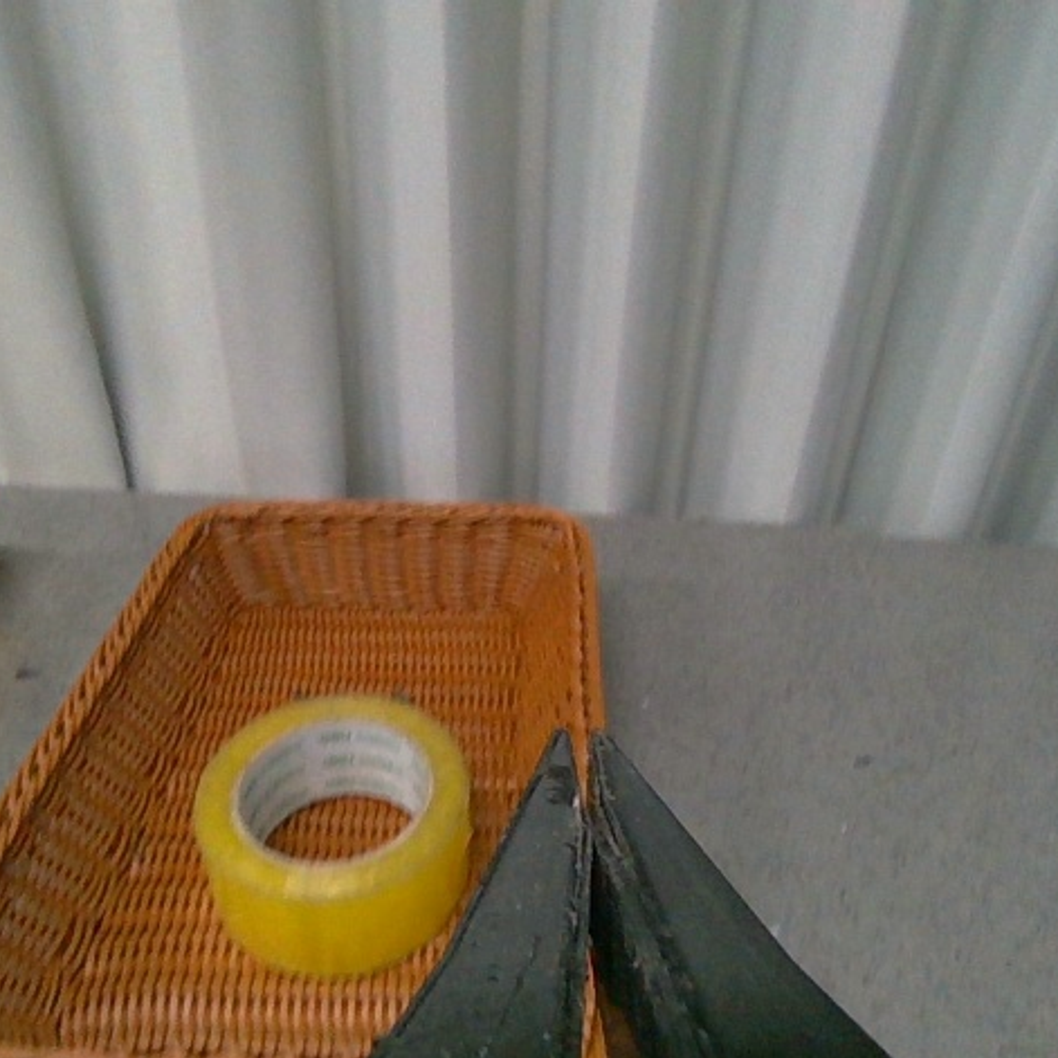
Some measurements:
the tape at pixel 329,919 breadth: 10.6 centimeters
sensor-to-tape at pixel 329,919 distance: 32.6 centimeters
